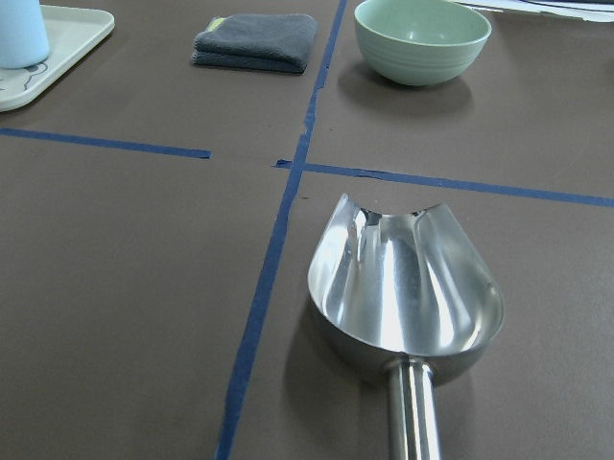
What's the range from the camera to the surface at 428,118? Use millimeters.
418 mm.

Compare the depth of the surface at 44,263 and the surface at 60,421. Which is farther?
The surface at 44,263.

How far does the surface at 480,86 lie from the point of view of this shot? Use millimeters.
465 mm.

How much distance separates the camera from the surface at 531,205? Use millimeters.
336 mm.

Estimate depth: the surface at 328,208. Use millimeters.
325 mm.

